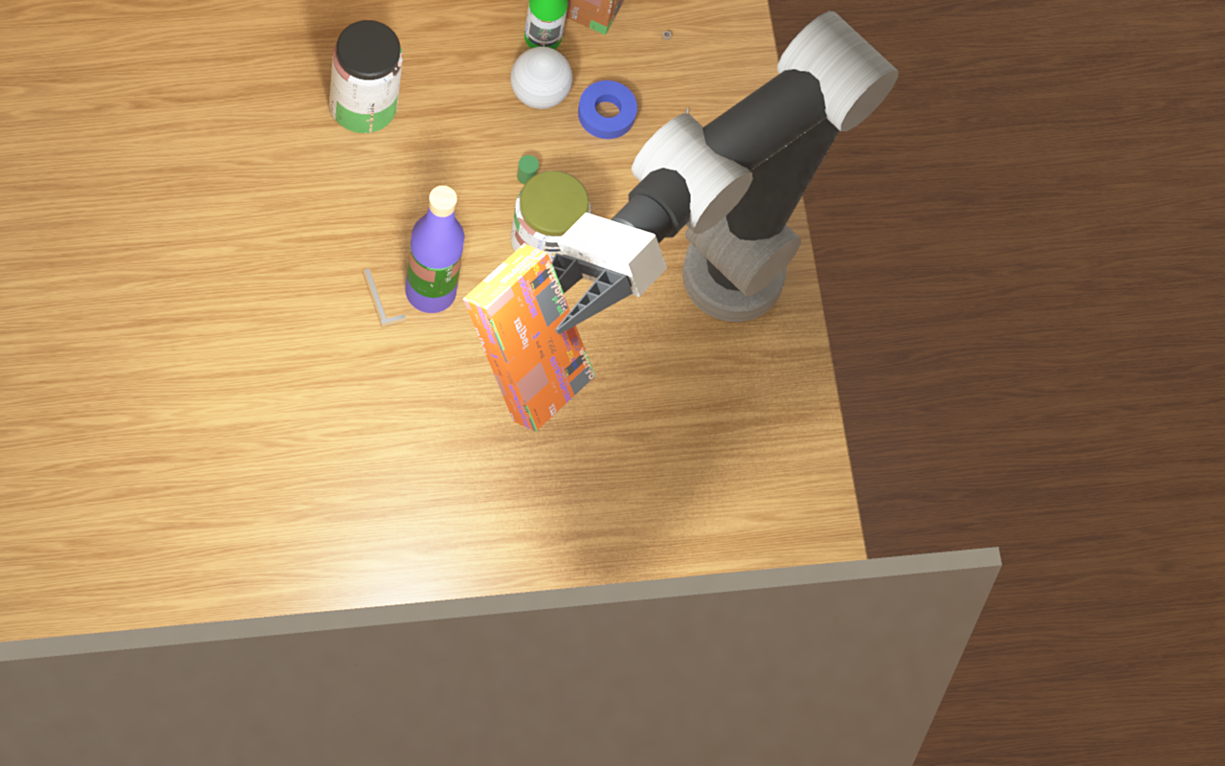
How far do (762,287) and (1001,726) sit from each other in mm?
907

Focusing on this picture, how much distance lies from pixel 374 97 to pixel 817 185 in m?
1.08

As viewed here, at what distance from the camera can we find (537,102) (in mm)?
5252

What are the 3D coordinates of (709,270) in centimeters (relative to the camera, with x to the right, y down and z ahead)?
(11.3, -13.0, 517.8)

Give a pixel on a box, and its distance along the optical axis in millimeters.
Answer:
[529,337], 4749 millimeters

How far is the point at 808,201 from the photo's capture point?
239.78 inches

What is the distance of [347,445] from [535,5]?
57.9cm

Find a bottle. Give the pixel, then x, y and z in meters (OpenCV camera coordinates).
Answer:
(435,255), at (-0.199, -0.144, 5.038)

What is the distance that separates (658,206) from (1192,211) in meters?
1.49

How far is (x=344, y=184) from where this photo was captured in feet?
17.15

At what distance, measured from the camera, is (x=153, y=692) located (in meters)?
4.46

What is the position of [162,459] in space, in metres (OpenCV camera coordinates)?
(-0.510, 0.086, 5.056)

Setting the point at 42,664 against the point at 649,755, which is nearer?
the point at 42,664

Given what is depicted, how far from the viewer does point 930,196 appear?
6112 mm

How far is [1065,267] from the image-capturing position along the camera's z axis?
239.56 inches

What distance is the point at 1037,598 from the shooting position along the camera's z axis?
19.261 feet

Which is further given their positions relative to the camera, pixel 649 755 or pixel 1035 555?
pixel 1035 555

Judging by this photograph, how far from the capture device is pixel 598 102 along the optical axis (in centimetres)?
530.3

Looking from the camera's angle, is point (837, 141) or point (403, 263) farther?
point (837, 141)
